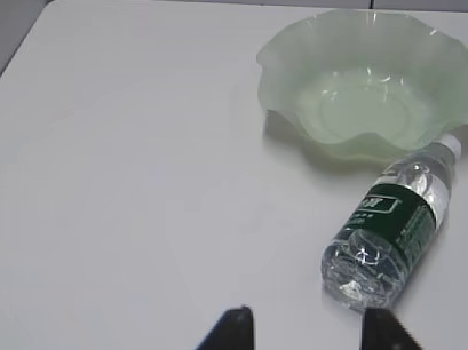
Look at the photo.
### Grasp planning: width of the bottle at column 369, row 261? Report lengths in centimetres. Number only.
5.7

